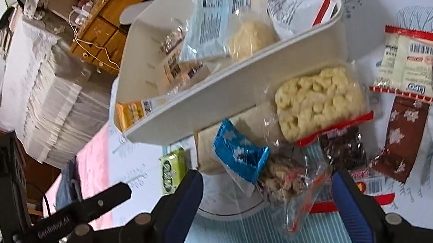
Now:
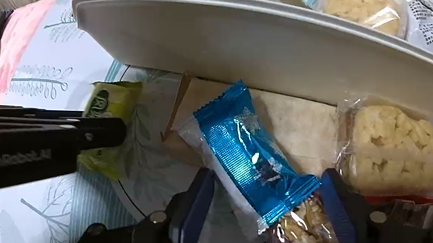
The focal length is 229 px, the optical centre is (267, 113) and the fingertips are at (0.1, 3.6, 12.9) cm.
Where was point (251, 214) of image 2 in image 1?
[245, 183]
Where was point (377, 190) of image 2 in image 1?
[301, 136]
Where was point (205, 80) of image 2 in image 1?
[205, 129]
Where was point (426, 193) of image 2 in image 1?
[346, 118]
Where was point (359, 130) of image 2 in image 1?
[276, 107]
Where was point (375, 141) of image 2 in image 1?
[286, 108]
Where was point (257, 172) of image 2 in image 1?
[240, 160]
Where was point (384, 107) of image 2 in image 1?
[285, 84]
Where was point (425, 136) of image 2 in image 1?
[325, 81]
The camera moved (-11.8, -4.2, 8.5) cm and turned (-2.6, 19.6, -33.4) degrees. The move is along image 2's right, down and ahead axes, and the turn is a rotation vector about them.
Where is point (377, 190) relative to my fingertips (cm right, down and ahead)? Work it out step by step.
Match in image 1: (301, 136)
Lens distortion: too large to triangulate
Estimated depth ≈ 12.2 cm
Right of the camera ≈ 6.7 cm
Down from the camera ≈ 4.7 cm
Offset = (right, down, depth) - fingertips = (6.7, 4.7, 12.2) - (0.1, 3.6, 12.9) = (6.6, 1.1, -0.7) cm
If I closed now, would that point be between the fingertips? no
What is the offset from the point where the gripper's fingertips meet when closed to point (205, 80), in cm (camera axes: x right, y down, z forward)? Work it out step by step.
Match in image 1: (205, 129)
Lens distortion: small
With the camera's turn undone = (205, 129) rotated by (2.6, -19.6, 33.4) degrees = (118, 53)
Parallax in x = 118 - 205 = -87 px
Pixels from centre = 118 - 267 = -149 px
Depth = (focal length × move right - pixels from centre × move ahead) / parallax = (229 × (-11.8) - (-149) × 8.5) / (-87) = (-2702.2 - (-1266.5)) / (-87) = -1435.7 / (-87) = 16.5 cm
Right of the camera ≈ -4.6 cm
Down from the camera ≈ -2.5 cm
Offset = (right, down, depth) - fingertips = (-4.6, -2.5, 16.5) - (0.1, 3.6, 12.9) = (-4.7, -6.1, 3.6) cm
If I closed now, would that point be between the fingertips? no
